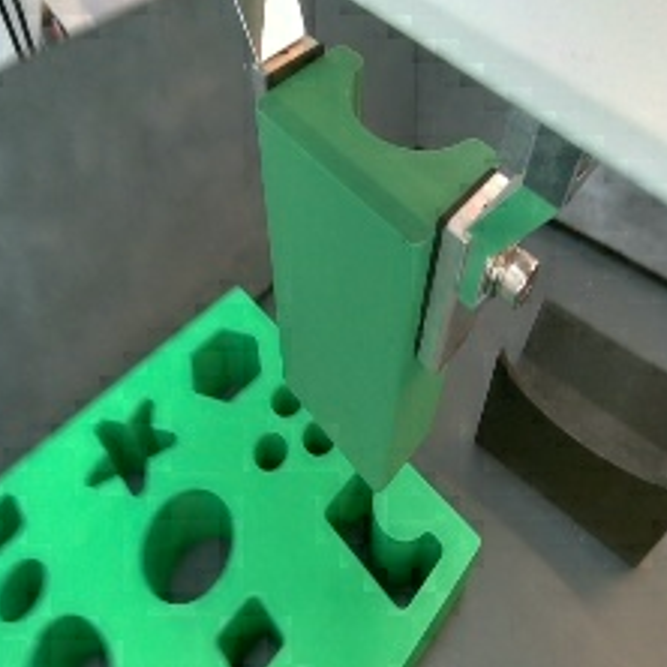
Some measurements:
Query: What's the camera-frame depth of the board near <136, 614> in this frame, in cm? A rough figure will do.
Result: 24
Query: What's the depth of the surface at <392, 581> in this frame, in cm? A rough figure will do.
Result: 29
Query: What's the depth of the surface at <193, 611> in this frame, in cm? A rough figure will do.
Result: 24
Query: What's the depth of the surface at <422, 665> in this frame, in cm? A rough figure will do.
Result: 27
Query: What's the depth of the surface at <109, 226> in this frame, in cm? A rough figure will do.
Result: 36
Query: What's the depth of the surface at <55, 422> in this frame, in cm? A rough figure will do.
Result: 34
